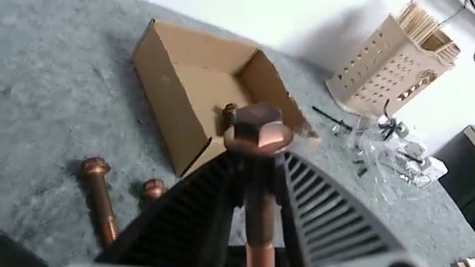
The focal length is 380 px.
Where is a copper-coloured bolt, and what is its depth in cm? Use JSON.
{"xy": [155, 187], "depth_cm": 28.0}
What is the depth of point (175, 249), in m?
0.083
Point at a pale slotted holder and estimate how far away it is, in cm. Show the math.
Location: (407, 51)
Edge pixels: (342, 107), (439, 25)
Apparent span = sqrt((439 - 342)^2 + (107 - 25)^2) = 127 px
Actual span: about 20.8 cm
Distance = focal length * actual span / apparent span = 380 * 20.8 / 127 = 62.2 cm
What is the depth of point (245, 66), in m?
0.489
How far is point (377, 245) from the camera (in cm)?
8.0
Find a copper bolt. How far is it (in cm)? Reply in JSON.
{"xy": [95, 167], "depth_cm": 26.2}
